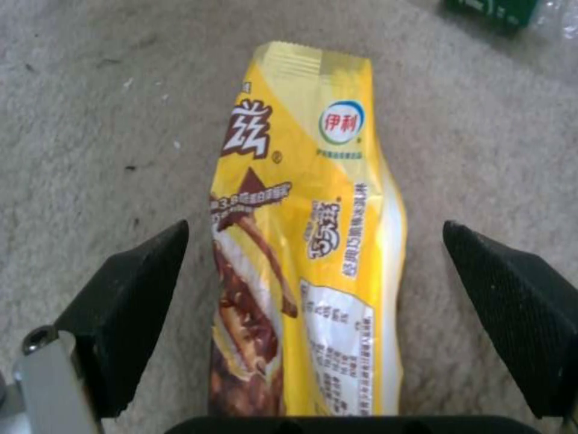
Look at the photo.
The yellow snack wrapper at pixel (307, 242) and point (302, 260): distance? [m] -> About 0.005 metres.
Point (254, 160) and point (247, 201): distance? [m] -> About 0.014 metres.
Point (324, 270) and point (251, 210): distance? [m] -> About 0.032 metres.
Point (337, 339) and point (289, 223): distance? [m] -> About 0.035 metres.
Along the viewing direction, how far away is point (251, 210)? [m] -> Looks like 0.110 metres.
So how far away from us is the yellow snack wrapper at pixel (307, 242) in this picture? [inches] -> Roughly 4.2 inches.
